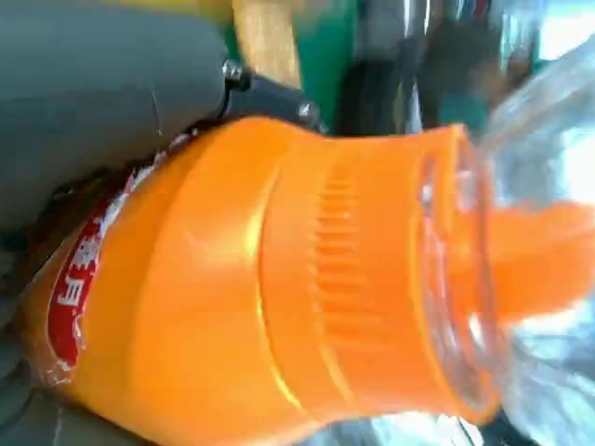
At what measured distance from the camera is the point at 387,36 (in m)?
0.77

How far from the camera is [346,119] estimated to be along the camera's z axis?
818mm

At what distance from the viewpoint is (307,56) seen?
65.1cm

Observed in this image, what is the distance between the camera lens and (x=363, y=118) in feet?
2.62

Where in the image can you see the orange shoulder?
[255, 280]

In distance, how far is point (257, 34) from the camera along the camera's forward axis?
17.04 inches
